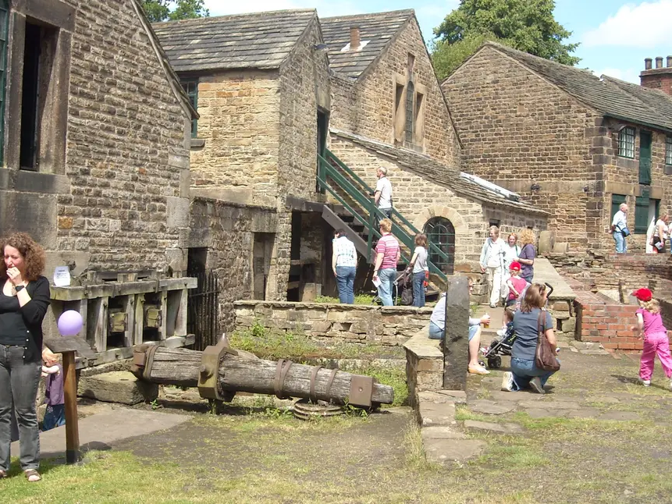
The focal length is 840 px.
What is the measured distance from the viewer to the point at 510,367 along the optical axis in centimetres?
1044

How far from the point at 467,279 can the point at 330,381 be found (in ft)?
6.07

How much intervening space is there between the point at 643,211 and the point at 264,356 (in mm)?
19622

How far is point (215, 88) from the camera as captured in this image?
1683cm

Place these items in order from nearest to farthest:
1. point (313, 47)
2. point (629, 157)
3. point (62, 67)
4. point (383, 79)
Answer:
point (62, 67) → point (313, 47) → point (383, 79) → point (629, 157)

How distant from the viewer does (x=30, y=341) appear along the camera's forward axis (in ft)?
18.7

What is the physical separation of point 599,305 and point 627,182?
16.0 meters

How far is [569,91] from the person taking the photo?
27.8m

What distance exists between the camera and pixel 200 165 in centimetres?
1692

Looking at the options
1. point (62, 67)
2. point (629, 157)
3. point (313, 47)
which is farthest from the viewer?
point (629, 157)

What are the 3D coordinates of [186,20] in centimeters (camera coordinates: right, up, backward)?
(-353, 547, -1966)

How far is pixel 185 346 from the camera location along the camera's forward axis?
12760 millimetres

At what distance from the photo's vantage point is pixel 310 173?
18.6 metres

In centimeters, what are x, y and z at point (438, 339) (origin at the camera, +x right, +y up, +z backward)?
(121, -104, -997)

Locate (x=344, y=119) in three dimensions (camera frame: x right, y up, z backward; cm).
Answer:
(21, 326, -2067)

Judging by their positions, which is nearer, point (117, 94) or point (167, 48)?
point (117, 94)

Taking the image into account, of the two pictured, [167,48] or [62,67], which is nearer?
[62,67]

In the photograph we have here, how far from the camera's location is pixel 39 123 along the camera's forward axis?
378 inches

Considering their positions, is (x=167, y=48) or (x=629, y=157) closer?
(x=167, y=48)

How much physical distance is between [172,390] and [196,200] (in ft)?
12.3

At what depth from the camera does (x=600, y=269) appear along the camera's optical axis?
2451 cm

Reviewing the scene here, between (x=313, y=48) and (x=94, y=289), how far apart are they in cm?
989

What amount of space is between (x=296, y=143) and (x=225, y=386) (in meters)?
9.36
